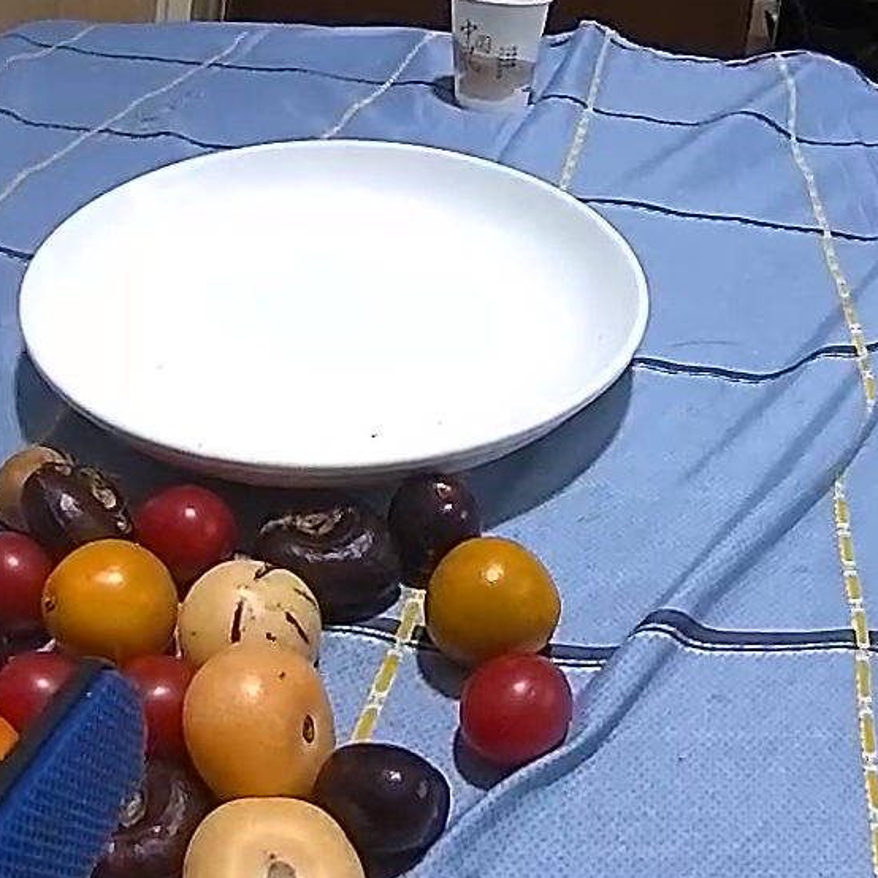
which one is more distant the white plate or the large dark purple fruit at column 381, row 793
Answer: white plate
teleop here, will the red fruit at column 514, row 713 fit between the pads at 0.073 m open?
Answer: yep
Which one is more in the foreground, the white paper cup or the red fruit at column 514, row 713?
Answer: red fruit
